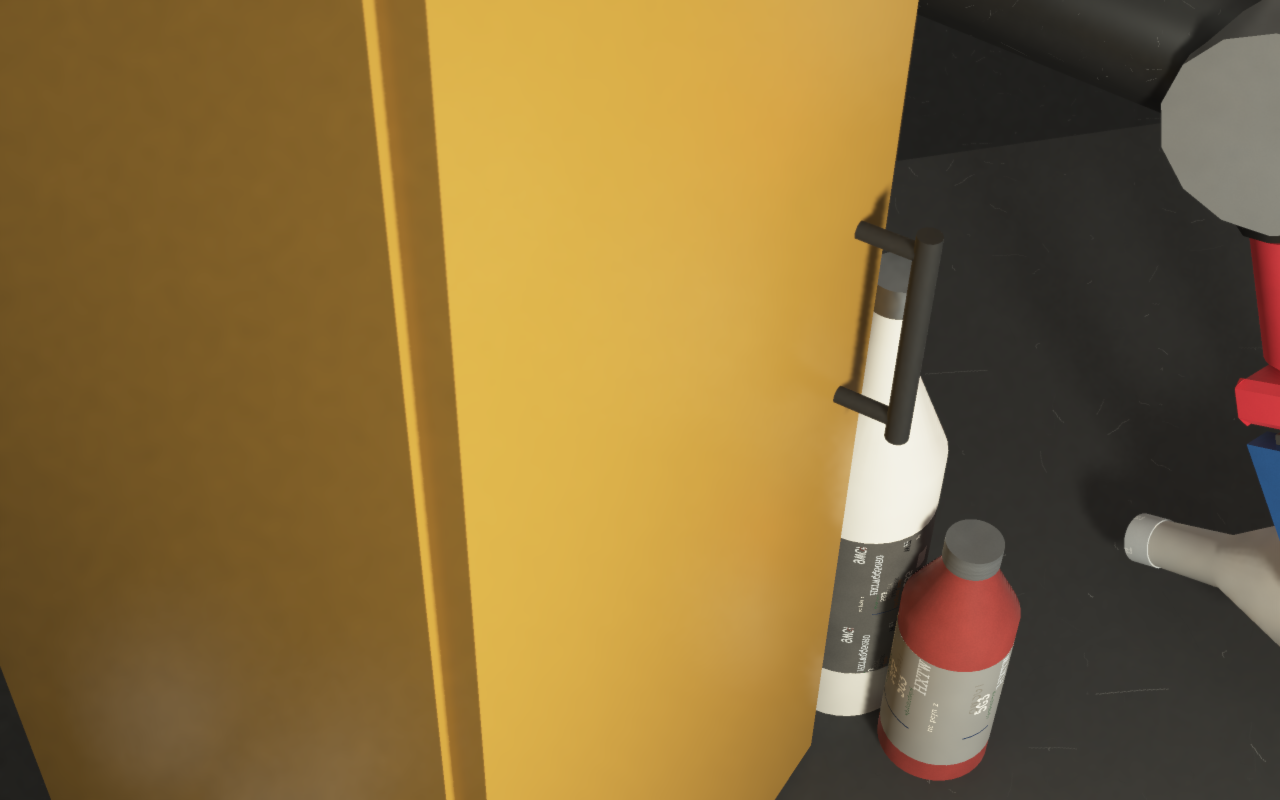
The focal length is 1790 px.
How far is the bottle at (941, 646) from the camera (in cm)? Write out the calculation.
Physical size ≈ 6.0 cm
Opposite edges: (894, 637), (1008, 660)
Apparent size = √((1008 - 894)² + (660 - 637)²) = 116 px
Depth = focal length × physical size / apparent size = 1790 × 6.0 / 116 = 92.6 cm
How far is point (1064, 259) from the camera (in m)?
1.324
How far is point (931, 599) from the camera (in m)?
0.918
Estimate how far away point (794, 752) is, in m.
0.980
